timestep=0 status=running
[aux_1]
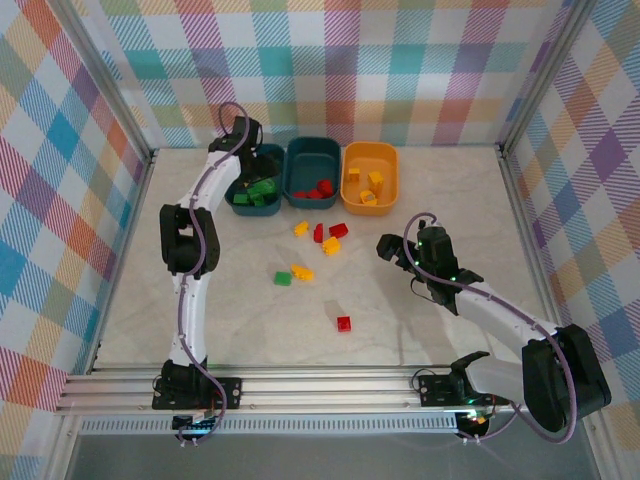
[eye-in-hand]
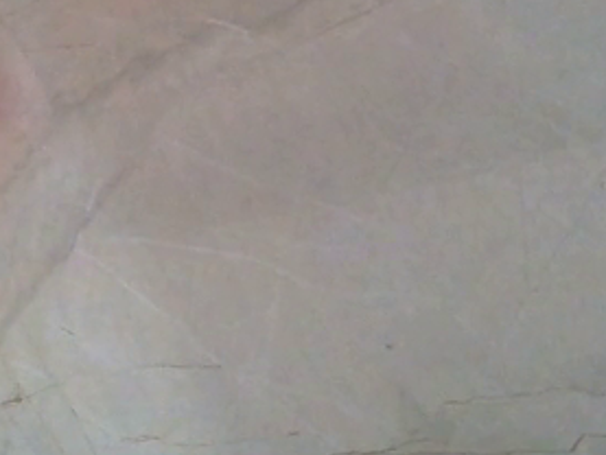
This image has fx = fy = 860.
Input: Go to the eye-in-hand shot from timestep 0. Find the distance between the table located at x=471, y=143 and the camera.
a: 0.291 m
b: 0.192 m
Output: b
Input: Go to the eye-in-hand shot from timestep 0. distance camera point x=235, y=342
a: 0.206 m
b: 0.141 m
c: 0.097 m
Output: a
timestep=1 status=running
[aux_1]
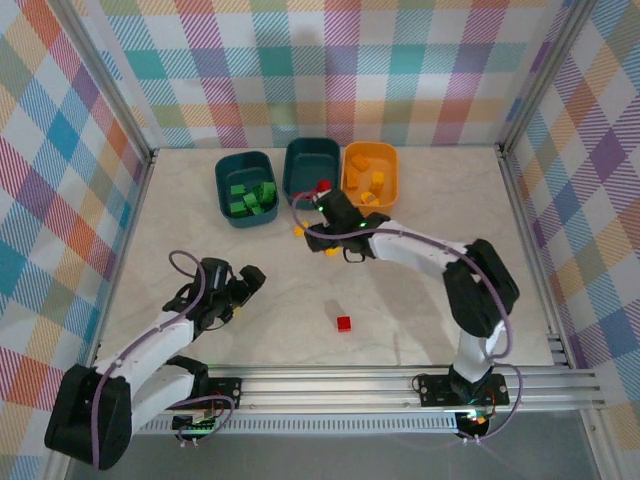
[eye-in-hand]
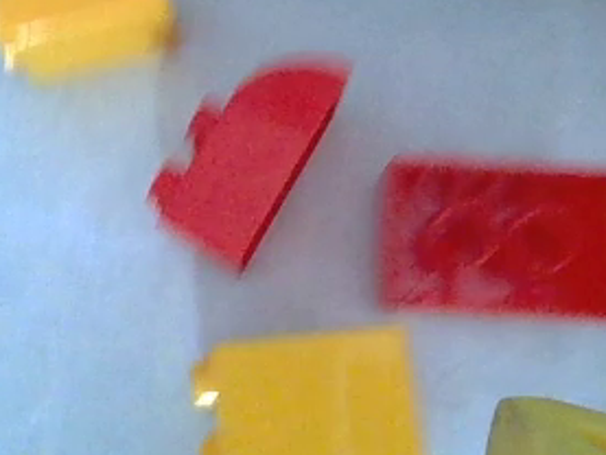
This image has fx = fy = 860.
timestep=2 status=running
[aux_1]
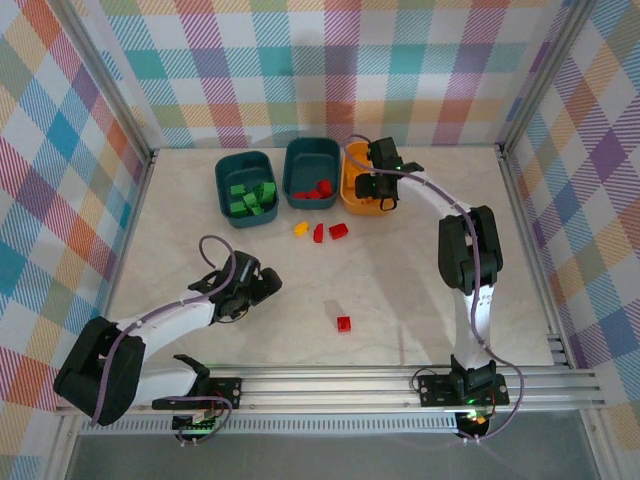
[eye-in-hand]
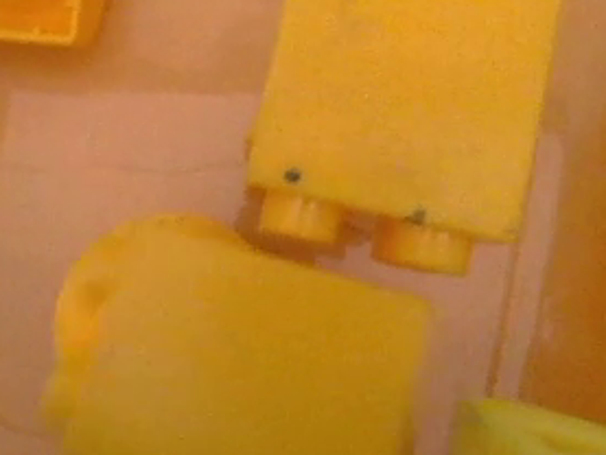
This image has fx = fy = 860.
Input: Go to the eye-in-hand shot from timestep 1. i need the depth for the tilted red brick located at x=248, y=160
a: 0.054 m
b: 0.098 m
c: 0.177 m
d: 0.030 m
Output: c
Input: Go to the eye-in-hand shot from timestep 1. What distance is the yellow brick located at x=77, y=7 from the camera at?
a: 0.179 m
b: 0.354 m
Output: a
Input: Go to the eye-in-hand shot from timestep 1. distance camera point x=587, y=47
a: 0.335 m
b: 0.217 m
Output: b
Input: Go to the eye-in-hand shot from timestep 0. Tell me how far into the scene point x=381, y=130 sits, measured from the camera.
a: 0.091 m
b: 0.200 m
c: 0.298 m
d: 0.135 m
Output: b
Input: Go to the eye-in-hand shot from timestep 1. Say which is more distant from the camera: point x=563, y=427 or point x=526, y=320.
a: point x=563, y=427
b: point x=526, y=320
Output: b
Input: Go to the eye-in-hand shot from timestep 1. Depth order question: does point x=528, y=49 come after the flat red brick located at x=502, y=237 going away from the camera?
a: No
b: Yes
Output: b
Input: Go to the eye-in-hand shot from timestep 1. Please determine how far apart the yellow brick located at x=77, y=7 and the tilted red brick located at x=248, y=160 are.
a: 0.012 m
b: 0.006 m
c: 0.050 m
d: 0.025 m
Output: c
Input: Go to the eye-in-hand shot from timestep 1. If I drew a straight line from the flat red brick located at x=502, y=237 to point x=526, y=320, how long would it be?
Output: 0.030 m
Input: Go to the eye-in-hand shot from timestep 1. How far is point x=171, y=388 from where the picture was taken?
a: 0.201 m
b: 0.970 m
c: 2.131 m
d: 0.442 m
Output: a
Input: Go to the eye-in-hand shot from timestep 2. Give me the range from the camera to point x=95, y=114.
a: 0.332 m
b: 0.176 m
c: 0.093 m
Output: b
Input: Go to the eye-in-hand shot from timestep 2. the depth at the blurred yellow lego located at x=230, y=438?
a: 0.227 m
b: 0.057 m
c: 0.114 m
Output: c
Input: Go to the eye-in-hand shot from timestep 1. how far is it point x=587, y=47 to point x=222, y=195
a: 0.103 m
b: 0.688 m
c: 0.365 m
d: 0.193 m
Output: a
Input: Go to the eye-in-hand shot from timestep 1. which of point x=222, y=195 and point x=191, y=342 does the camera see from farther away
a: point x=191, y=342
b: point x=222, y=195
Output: a
